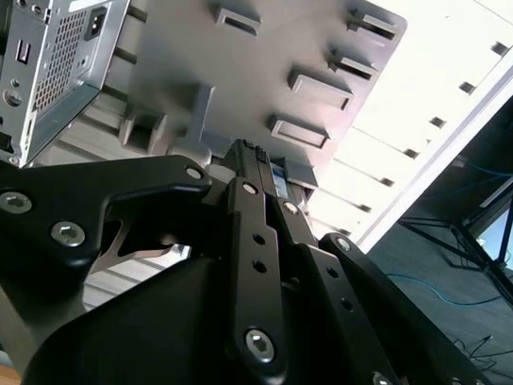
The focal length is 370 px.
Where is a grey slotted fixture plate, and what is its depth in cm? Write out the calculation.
Location: (300, 51)
Endpoints: (139, 49), (379, 73)
Span in the image = sqrt((379 - 139)^2 + (73 - 49)^2) = 241 px
Real span ≈ 21.6 cm
Distance = focal length * real span / span in the image = 370 * 21.6 / 241 = 33.2 cm
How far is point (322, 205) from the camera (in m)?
0.432
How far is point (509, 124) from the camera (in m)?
1.191
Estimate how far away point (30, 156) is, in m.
0.238
